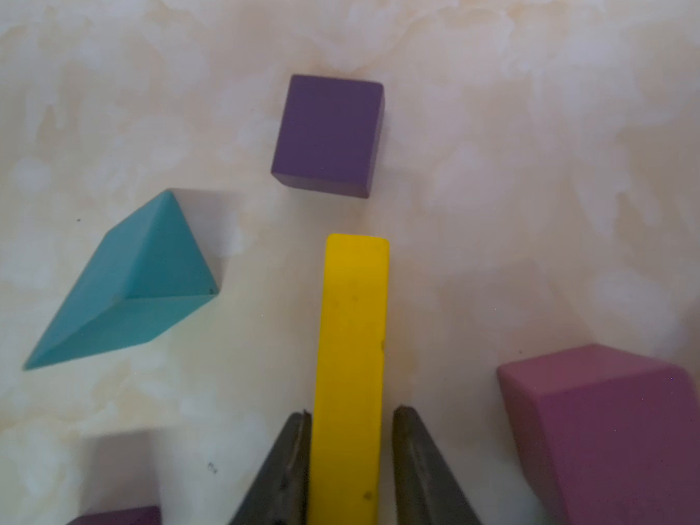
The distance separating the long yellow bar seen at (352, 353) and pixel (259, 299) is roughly 0.042m.
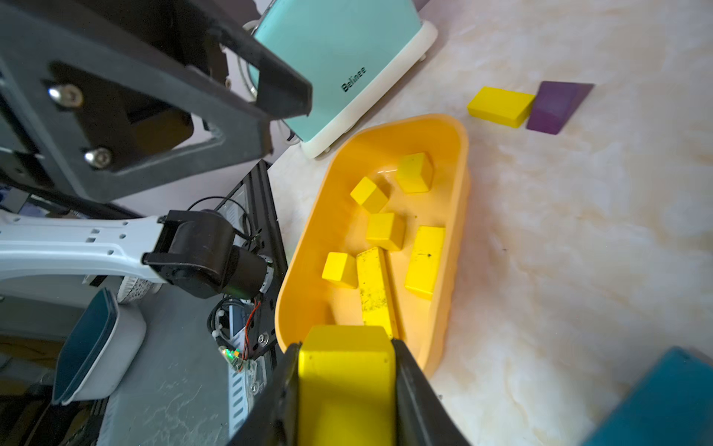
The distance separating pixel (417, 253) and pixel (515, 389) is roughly 0.111m.
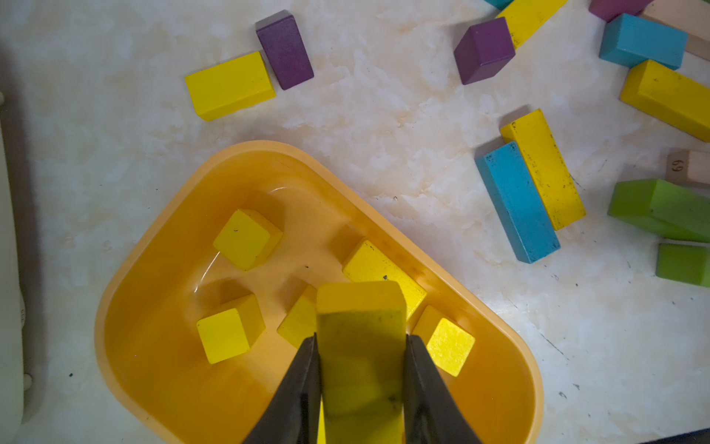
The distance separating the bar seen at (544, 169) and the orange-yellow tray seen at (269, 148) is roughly 0.210m.
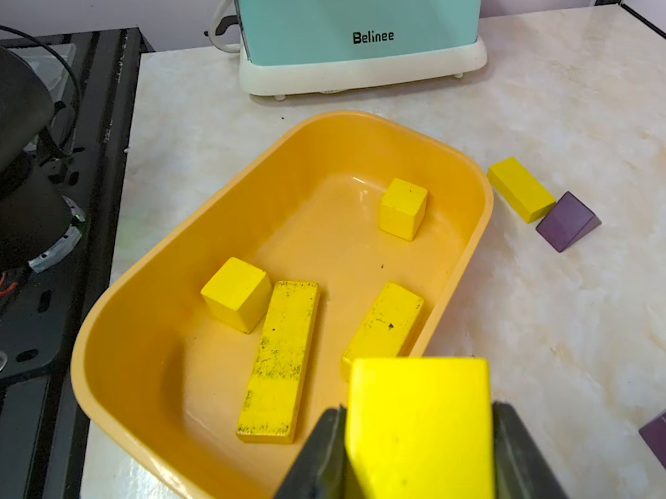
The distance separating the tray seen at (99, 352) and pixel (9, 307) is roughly 0.118m.
